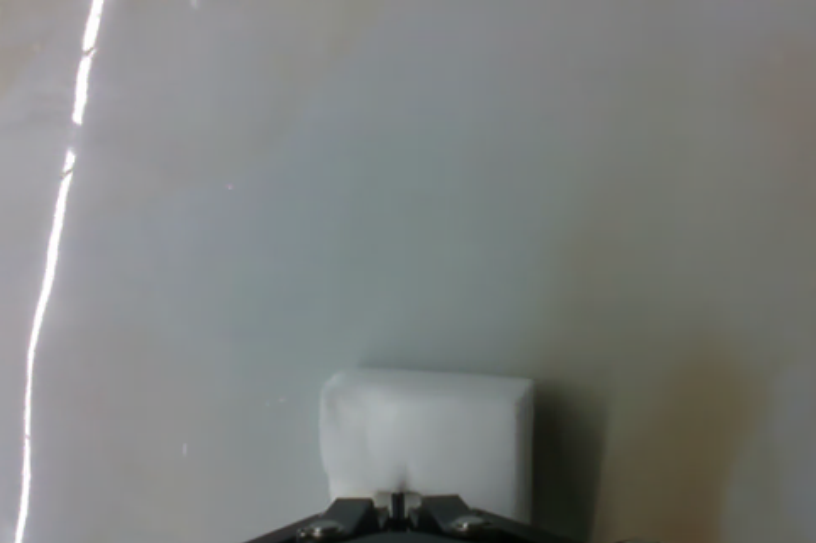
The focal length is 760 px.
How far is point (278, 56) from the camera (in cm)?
28.4
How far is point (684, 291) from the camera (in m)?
0.26
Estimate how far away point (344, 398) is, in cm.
24.9
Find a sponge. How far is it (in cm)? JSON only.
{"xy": [425, 430], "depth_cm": 23.6}
